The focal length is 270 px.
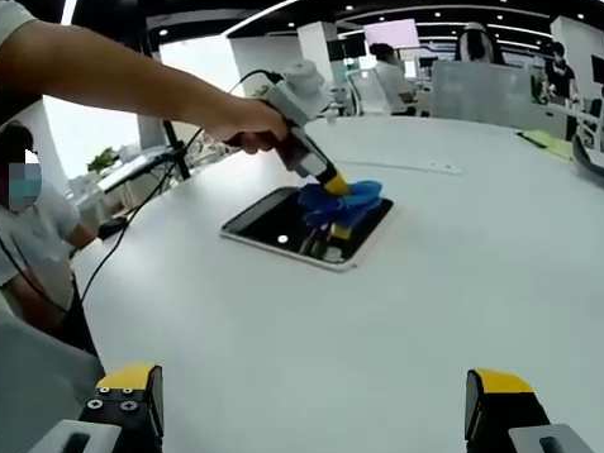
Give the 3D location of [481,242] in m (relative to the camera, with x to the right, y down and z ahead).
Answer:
(0.209, 0.014, 0.260)

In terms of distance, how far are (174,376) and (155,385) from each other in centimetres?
13.9

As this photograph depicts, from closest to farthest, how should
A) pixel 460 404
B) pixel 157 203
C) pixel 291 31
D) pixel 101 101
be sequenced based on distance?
1. pixel 460 404
2. pixel 101 101
3. pixel 157 203
4. pixel 291 31

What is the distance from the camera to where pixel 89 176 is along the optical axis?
179.4 cm

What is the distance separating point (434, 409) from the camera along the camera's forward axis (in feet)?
0.426

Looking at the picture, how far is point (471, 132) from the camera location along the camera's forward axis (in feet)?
2.269

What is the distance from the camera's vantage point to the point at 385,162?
20.99 inches

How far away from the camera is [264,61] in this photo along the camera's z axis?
495.7 cm

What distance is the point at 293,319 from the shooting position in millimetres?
231

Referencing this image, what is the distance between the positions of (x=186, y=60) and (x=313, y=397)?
5548 millimetres

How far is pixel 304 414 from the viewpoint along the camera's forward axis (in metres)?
0.150

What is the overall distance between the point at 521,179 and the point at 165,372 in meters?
0.615

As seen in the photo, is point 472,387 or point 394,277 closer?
point 472,387

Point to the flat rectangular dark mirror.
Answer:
[299,228]

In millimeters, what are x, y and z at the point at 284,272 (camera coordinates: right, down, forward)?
(-20, 51, 293)

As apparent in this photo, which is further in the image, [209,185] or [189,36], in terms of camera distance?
[189,36]

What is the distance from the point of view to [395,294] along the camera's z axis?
230mm

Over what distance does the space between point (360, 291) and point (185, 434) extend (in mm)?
201
